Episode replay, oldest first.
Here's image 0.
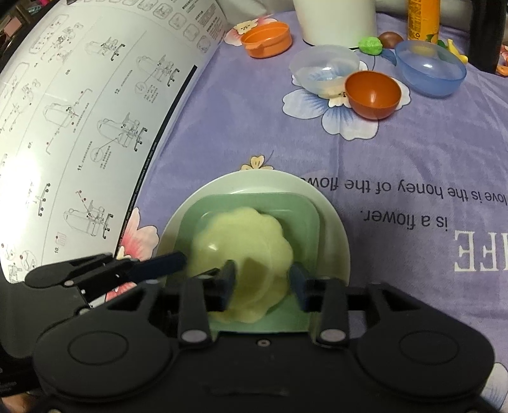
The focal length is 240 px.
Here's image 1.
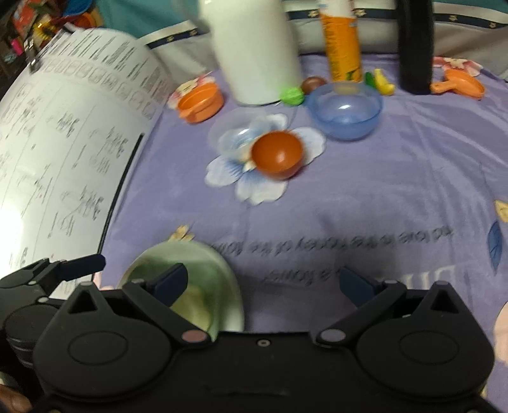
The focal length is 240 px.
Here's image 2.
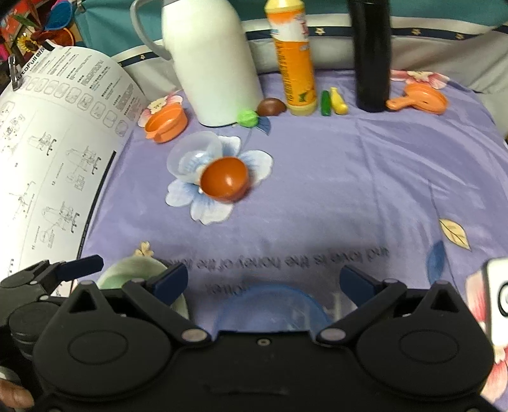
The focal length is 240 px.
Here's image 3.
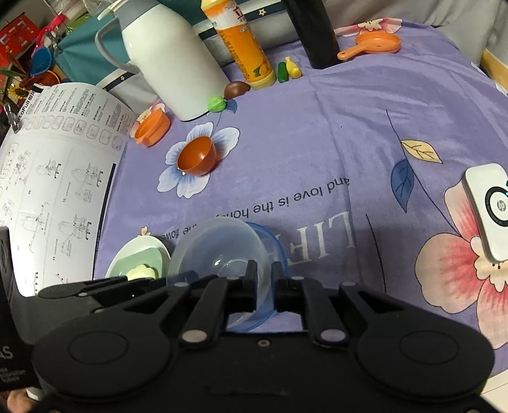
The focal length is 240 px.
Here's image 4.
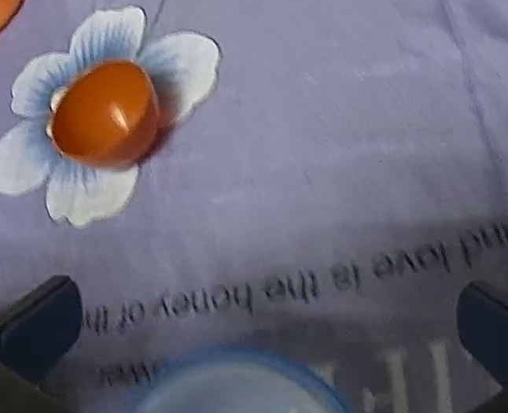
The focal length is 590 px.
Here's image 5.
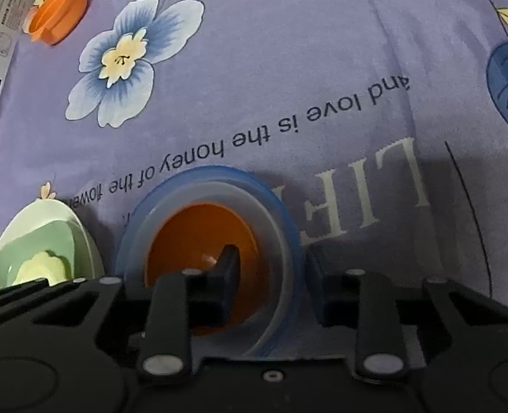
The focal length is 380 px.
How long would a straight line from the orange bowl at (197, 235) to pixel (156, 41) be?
I'd say 0.227 metres.
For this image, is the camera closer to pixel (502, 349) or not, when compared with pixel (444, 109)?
Yes
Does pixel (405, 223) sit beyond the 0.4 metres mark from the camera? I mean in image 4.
No
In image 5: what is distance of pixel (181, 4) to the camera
Estimated at 0.319 metres.
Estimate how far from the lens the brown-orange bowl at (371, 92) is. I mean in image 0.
0.231 metres from the camera.
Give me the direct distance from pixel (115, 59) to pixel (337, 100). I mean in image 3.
Around 0.395 metres.
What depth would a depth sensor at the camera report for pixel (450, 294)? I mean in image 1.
The camera is 0.064 metres from pixel (450, 294).
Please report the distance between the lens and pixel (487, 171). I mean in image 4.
The depth is 0.253 metres.
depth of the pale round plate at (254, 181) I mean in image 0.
The depth is 0.229 metres.
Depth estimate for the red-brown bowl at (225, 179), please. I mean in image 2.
I'd estimate 0.321 metres.
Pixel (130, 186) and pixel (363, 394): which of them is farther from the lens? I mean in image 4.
Pixel (130, 186) sits farther back.
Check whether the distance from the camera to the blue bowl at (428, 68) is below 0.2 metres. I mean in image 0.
No
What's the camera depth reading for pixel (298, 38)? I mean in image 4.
Roughly 0.328 metres from the viewpoint.
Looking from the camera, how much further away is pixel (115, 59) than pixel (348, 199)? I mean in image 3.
Around 0.067 metres, I think.
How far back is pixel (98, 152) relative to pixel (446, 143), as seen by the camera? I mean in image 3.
The gap is 0.284 metres.
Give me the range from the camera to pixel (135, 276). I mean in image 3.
It's about 0.298 metres away.
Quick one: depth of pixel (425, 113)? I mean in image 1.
Close to 0.271 metres.
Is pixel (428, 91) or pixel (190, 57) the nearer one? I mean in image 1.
Pixel (428, 91) sits closer.
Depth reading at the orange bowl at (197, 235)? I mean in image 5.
0.169 metres.
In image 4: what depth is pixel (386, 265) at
Depth: 0.252 metres.
